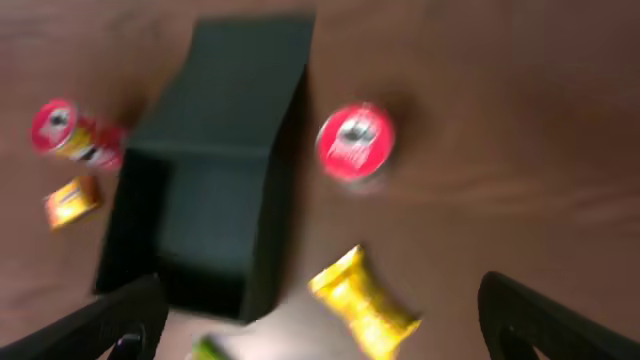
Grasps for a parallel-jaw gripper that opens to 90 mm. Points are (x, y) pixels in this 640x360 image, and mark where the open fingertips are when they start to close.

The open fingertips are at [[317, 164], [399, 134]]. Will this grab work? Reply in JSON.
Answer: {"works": true}

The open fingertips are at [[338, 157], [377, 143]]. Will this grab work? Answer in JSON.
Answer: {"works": false, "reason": "too_narrow"}

